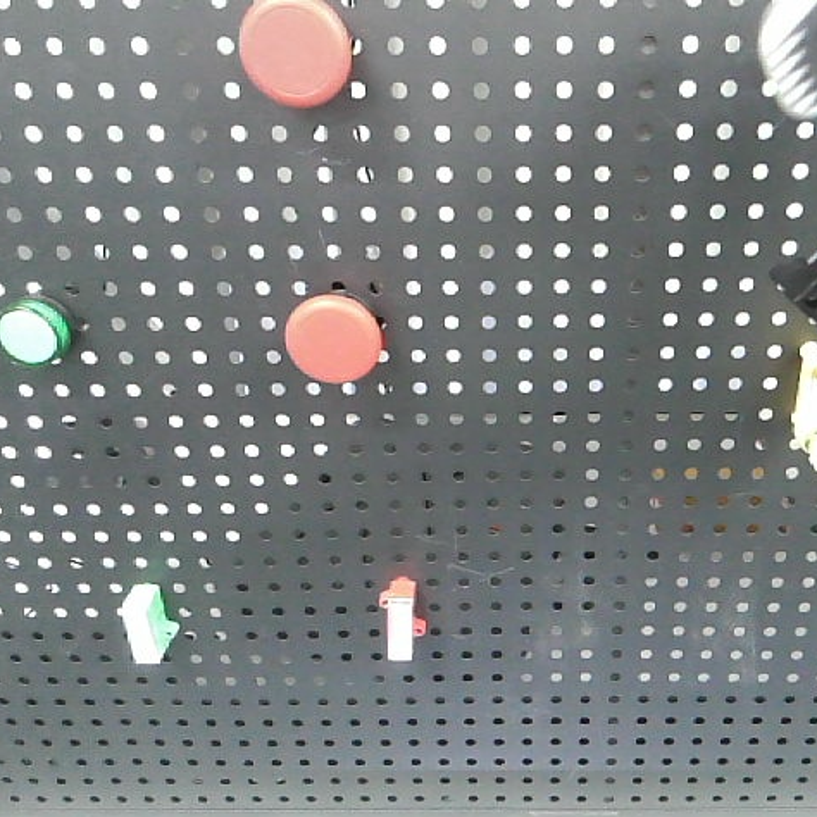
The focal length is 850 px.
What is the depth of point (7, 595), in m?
0.431
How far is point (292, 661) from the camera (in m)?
0.451
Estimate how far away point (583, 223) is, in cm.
34.9
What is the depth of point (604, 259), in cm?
35.6
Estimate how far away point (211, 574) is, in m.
0.428
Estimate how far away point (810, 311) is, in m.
0.252
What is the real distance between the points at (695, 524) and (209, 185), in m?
0.265
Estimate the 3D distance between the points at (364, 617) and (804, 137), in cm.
30.8
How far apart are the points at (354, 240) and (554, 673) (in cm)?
25.2
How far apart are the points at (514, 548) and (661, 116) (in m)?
0.213
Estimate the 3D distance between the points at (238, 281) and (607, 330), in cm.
15.8
